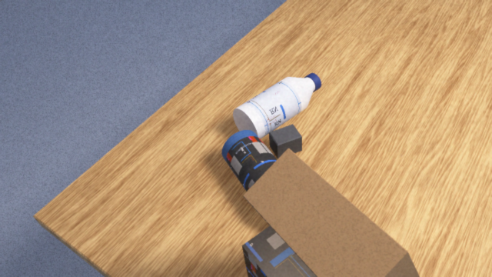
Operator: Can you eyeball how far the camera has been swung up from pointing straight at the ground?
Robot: 44°.
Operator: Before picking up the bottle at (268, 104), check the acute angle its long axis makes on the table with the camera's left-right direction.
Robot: 39°.
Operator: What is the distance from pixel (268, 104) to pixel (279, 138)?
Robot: 6 centimeters.
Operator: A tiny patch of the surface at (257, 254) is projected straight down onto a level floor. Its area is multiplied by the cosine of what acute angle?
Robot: 0°.
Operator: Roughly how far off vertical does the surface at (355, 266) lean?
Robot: 65°.
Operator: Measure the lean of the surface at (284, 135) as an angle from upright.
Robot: 90°.
